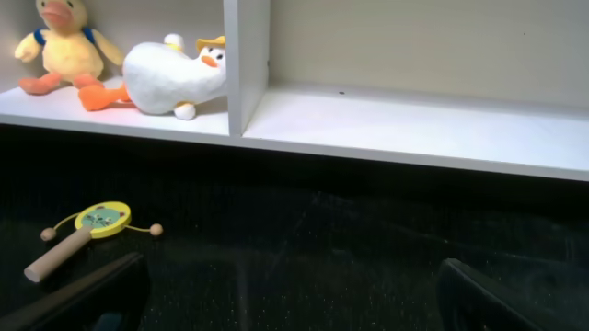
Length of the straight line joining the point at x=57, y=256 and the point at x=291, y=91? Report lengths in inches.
12.9

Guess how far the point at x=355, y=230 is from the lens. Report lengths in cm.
33.5

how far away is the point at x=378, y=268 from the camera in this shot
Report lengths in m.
0.292

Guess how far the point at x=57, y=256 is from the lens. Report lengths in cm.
26.2

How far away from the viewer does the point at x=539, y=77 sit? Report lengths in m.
0.432

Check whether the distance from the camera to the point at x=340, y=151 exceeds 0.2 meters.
yes

